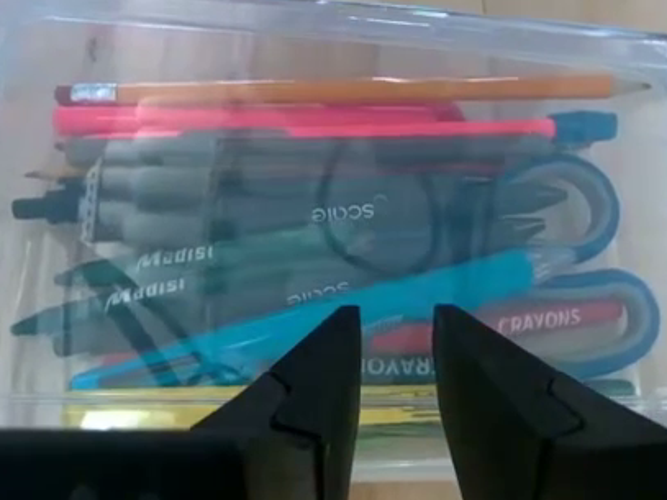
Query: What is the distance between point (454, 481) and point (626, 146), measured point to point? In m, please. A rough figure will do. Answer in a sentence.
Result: The real-world distance between point (454, 481) and point (626, 146) is approximately 0.13 m.
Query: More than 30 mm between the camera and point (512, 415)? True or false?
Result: true
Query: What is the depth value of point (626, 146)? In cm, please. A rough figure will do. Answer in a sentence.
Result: Along the camera's viewing axis, point (626, 146) is 18 cm out.
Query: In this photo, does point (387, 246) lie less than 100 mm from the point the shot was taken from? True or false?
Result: false
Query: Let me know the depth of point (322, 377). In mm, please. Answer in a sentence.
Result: Looking through the camera, point (322, 377) is about 73 mm away.
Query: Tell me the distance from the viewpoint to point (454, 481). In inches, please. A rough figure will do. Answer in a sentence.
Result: The distance between the lens and point (454, 481) is 6 in.
